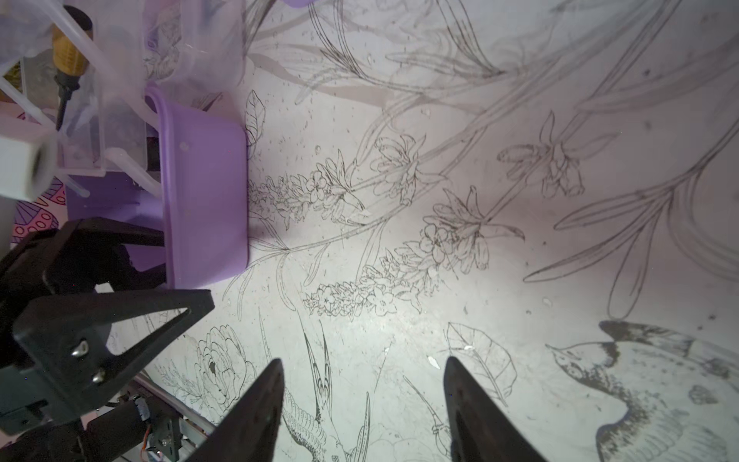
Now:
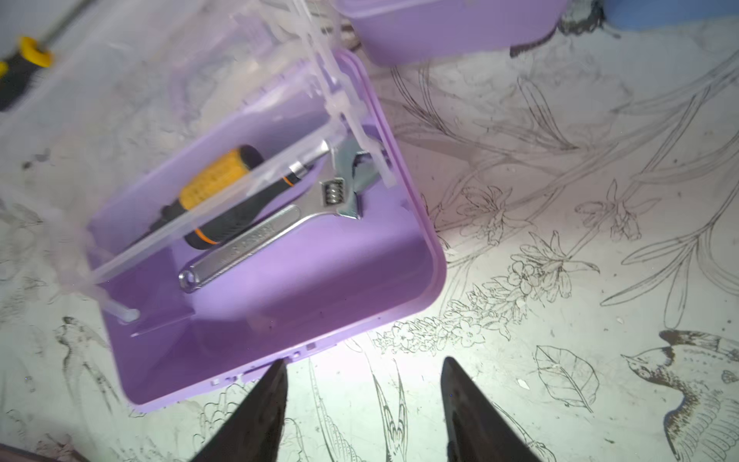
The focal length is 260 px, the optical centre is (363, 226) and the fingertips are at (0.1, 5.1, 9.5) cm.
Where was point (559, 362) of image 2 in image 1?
[472, 344]
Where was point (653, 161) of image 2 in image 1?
[611, 77]
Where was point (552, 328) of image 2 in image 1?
[465, 304]
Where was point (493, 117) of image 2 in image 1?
[407, 47]
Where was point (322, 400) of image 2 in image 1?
[270, 350]
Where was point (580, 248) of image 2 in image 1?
[502, 207]
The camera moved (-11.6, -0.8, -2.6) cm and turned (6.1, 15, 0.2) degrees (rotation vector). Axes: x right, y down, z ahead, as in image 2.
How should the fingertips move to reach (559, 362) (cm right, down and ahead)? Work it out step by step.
In image 1: (472, 344)
Lens distortion: small
Corrected for the turn = (472, 344) rotated by (-6.1, -15, -0.2) degrees = (402, 369)
Shift in x = 402 - 559 = -157 px
Pixels from centre = 402 - 363 = 39 px
Depth = (focal length · move right - pixels from centre · move ahead) / shift = (260 · (-11.6) - 39 · (-2.6)) / (-157) = (-3016 - (-101.4)) / (-157) = -2914.6 / (-157) = 18.6 cm
Right of the camera ≈ 14.1 cm
Down from the camera ≈ 9.1 cm
Offset = (right, down, depth) - fingertips = (14.1, 9.1, 18.6) - (0.1, 5.1, 9.5) = (14.0, 4.0, 9.1) cm
Would closing now pinch that exact spot? no
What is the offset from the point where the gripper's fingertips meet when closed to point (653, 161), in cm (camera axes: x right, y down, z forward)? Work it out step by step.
In image 1: (611, 77)
Lens distortion: small
Corrected for the turn = (611, 77) rotated by (-6.1, -15, -0.2) degrees = (497, 133)
Shift in x = 497 - 653 = -156 px
Pixels from centre = 497 - 363 = 134 px
Depth = (focal length · move right - pixels from centre · move ahead) / shift = (260 · (-11.6) - 134 · (-2.6)) / (-156) = (-3016 - (-348.4)) / (-156) = -2667.6 / (-156) = 17.1 cm
Right of the camera ≈ 19.2 cm
Down from the camera ≈ -4.0 cm
Offset = (right, down, depth) - fingertips = (19.2, -4.0, 17.1) - (0.1, 5.1, 9.5) = (19.1, -9.1, 7.6) cm
Would closing now pinch that exact spot? no
